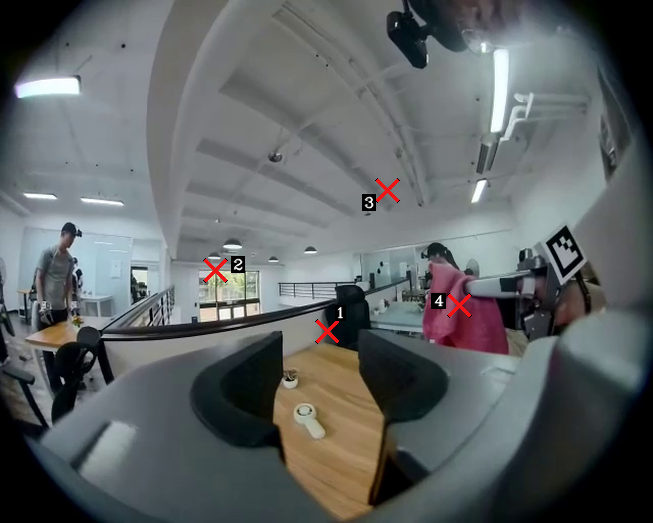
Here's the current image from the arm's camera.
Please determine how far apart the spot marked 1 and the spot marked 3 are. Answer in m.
4.5 metres
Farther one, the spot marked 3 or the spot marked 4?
the spot marked 3
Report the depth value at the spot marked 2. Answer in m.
6.2 metres
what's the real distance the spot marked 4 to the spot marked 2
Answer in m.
7.8 metres
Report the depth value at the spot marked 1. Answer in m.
1.2 metres
